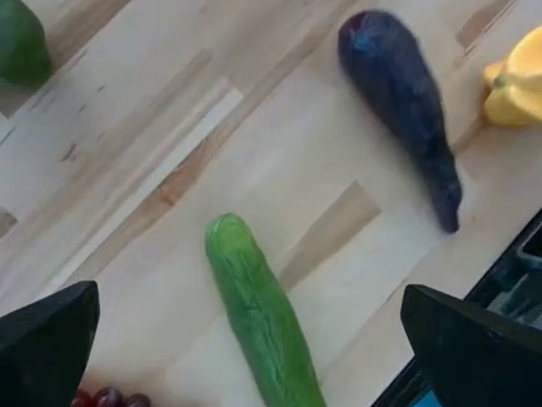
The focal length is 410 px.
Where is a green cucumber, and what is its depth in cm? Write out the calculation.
Pixel: (266, 332)
Edge pixels: (241, 348), (299, 323)
Apparent size = sqrt((299 - 241)^2 + (348 - 323)^2) = 63 px
Physical size ≈ 4.0 cm
Depth = focal length * physical size / apparent size = 410 * 4.0 / 63 = 26.0 cm
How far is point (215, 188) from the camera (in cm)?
26.8
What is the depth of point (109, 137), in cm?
25.1
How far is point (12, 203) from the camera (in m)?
0.243
